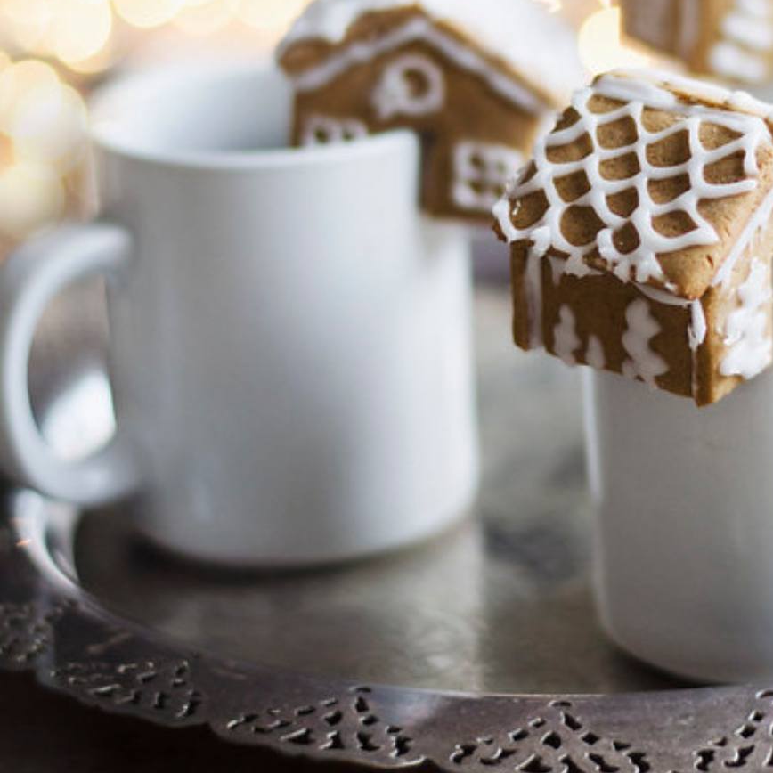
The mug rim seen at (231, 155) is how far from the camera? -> 600 millimetres
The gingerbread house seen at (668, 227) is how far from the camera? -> 497 millimetres
